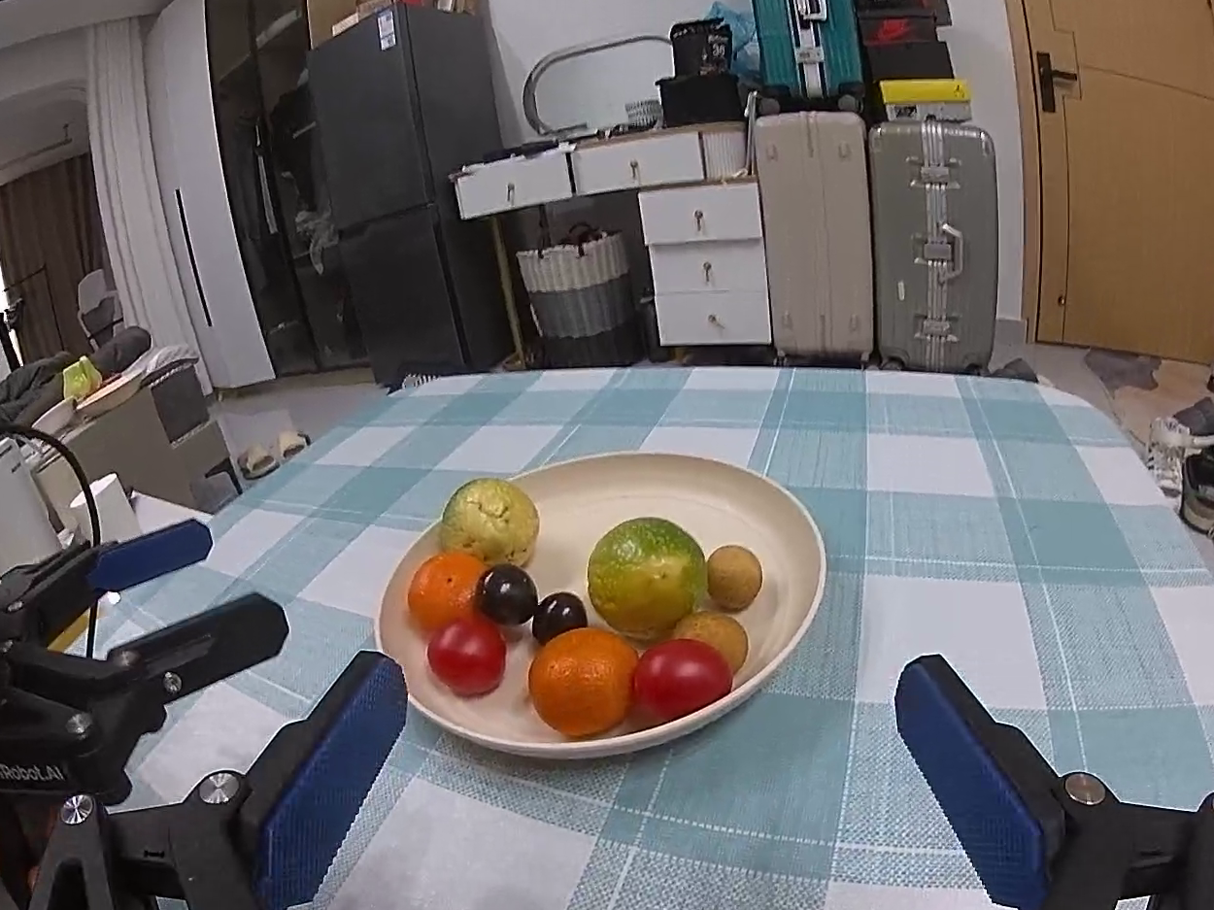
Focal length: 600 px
Would a student be correct in claiming the camera is closer to the red fruit at (x=680, y=677) than to the white dresser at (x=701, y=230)?
Answer:
yes
If the two were slid sideways, each keeping its distance from the camera, until they overlapped in the picture, which of the red fruit at (x=680, y=677) or the white dresser would be partly hidden?
Answer:
the white dresser
